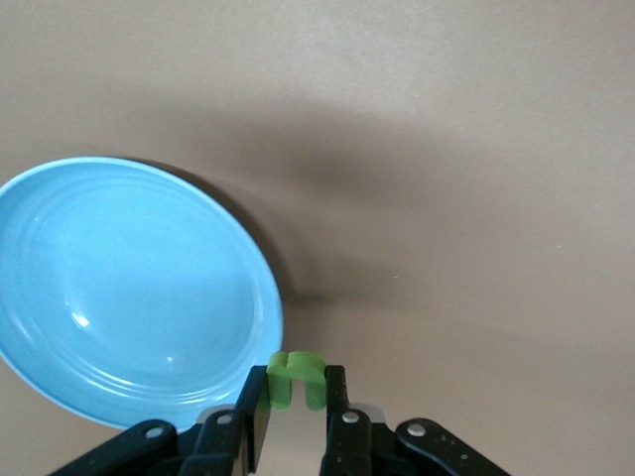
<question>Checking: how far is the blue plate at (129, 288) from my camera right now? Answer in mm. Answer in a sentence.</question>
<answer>The depth of the blue plate at (129, 288) is 261 millimetres.</answer>
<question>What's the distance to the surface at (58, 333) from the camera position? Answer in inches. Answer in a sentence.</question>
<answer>The z-distance from the camera to the surface at (58, 333) is 10.7 inches.</answer>
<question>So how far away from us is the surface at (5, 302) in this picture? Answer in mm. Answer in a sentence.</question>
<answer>From the lens, the surface at (5, 302) is about 254 millimetres away.</answer>
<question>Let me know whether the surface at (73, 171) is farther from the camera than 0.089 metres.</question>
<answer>yes</answer>
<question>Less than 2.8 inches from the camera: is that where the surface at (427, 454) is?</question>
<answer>no</answer>
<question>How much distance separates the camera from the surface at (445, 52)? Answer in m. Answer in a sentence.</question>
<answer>From where the picture was taken, the surface at (445, 52) is about 0.205 metres away.</answer>
